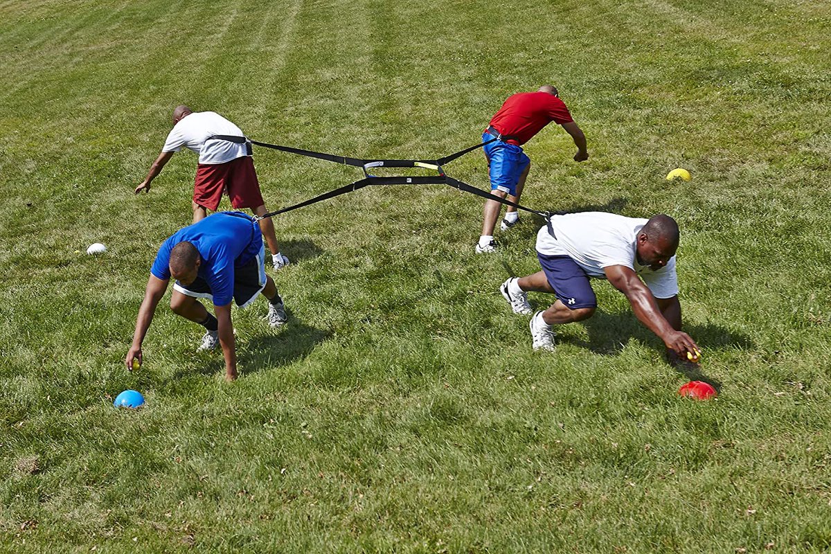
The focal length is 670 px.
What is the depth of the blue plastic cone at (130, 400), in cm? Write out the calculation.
Opposite edges: (113, 401), (144, 403)
True size: about 24.1 cm
Size in pixels = sqrt((144 - 113)^2 + (403 - 401)^2) = 31 px
Depth = focal length * true size / size in pixels = 670 * 24.1 / 31 = 520.9 cm
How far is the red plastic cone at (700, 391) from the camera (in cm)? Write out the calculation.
Opposite edges: (680, 387), (717, 394)
True size: about 25.1 cm
Size in pixels = sqrt((717 - 680)^2 + (394 - 387)^2) = 38 px
Depth = focal length * true size / size in pixels = 670 * 25.1 / 38 = 442.6 cm
